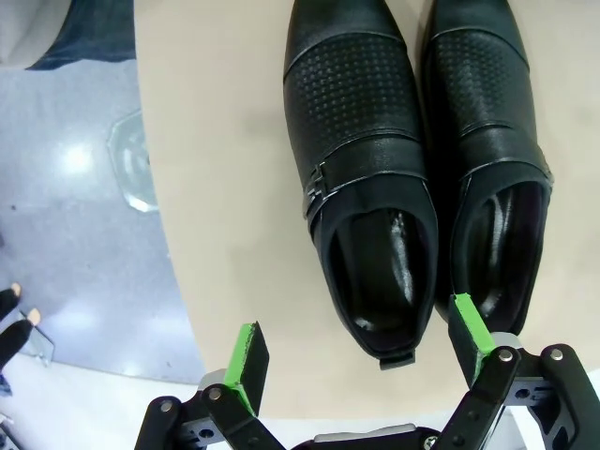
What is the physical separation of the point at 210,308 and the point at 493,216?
0.834 ft

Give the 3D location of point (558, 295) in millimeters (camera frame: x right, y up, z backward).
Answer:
(265, -67, -276)

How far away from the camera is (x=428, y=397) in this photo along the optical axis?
0.33 meters

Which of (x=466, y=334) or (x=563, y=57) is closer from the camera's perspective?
(x=466, y=334)

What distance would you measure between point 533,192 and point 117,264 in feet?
5.14

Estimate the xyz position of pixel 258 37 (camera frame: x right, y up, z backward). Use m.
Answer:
(-0.033, 0.147, -0.229)

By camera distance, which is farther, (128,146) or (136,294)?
(136,294)

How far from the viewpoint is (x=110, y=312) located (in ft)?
4.89

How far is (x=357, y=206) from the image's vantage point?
16.6 cm

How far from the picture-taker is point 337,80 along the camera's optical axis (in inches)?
7.38

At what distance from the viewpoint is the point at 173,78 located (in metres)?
0.24

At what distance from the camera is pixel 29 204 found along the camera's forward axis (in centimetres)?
133.8

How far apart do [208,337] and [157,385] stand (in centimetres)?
163.4

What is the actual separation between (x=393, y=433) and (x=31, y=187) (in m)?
1.85

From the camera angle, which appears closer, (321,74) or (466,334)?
(466,334)

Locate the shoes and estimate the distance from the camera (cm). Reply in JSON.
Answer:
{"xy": [361, 159], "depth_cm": 16.8}

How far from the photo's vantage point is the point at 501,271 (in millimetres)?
197

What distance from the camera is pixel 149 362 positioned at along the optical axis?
157.0cm
